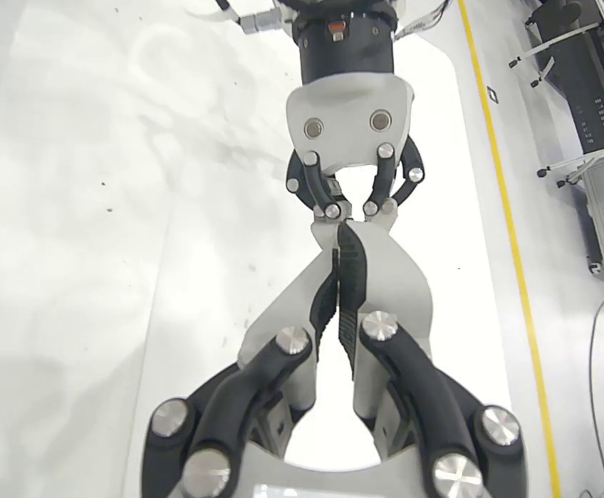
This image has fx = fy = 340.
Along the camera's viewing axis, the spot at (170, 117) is 0.317 m out.
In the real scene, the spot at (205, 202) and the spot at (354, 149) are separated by 0.171 m, point to point.
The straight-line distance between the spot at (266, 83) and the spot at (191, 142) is 0.125 m.
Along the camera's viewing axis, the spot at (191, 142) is 0.321 m out.
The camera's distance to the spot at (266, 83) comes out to 0.383 m.
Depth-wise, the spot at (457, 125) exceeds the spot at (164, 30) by 0.222 m.
